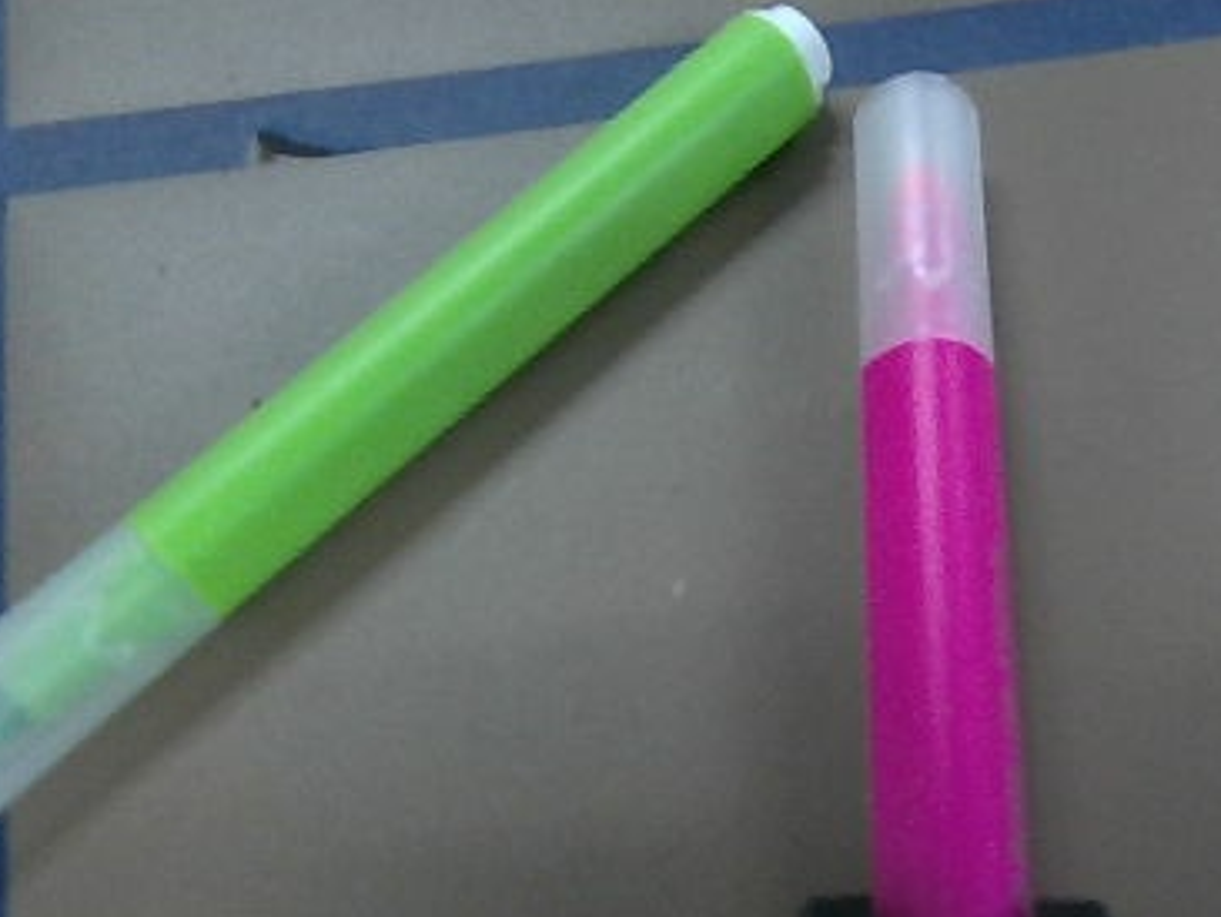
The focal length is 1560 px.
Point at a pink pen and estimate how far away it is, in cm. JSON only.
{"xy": [948, 811], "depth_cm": 15.1}
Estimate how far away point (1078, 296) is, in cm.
19.4
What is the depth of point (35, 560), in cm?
17.7
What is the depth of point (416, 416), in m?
0.174
